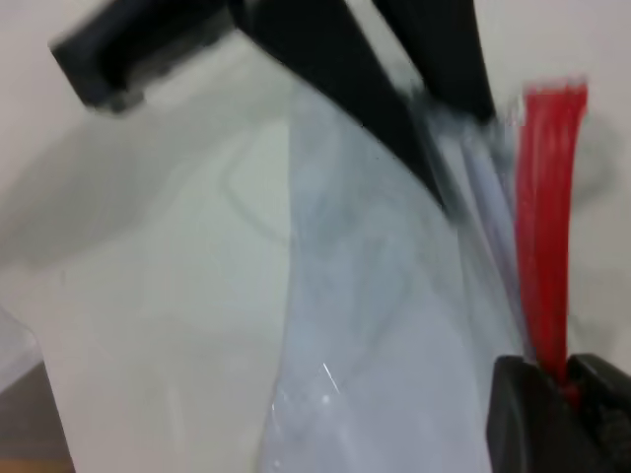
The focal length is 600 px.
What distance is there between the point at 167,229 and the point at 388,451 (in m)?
0.206

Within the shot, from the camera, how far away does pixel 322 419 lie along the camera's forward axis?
320mm

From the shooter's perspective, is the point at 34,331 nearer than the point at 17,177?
Yes

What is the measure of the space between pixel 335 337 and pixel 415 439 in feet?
0.224

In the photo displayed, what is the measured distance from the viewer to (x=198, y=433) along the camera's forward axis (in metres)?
0.345

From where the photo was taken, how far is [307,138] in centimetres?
38.4

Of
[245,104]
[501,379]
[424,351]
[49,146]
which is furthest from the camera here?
[49,146]

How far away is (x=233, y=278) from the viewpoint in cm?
37.1

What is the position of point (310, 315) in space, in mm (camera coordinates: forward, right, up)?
(343, 0, -43)

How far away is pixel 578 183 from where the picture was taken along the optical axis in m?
0.306

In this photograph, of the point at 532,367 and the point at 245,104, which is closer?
the point at 532,367

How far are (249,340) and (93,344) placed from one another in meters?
0.118

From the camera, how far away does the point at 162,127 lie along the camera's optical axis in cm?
44.2

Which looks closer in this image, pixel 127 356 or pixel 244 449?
pixel 244 449

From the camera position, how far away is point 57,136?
0.487m

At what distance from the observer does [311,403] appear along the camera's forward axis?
32.5cm

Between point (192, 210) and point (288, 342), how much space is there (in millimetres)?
120

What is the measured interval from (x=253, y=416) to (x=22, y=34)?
0.432 meters

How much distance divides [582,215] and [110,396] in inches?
11.52

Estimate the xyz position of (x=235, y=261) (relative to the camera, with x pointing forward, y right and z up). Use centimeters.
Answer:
(37.5, -4.7, -1.3)

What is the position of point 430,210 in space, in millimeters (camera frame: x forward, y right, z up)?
(330, 66, 17)

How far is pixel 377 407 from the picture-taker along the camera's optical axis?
31.2 cm

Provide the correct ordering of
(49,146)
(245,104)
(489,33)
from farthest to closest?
(49,146) → (245,104) → (489,33)
